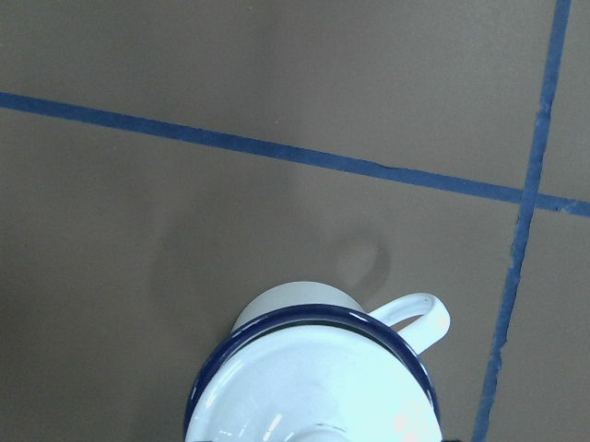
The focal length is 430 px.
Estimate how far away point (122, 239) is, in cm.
27.4
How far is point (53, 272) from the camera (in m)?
0.274
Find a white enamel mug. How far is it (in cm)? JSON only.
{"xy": [433, 322], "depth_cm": 21.1}
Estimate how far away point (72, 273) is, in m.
0.274
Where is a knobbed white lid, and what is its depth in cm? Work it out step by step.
Pixel: (306, 382)
Endpoints: (209, 383), (418, 383)
Span in pixels = 418 - 209 = 209 px
True span: about 8.3 cm
Distance from the camera = focal length * true span / span in pixels = 430 * 8.3 / 209 = 17.1 cm
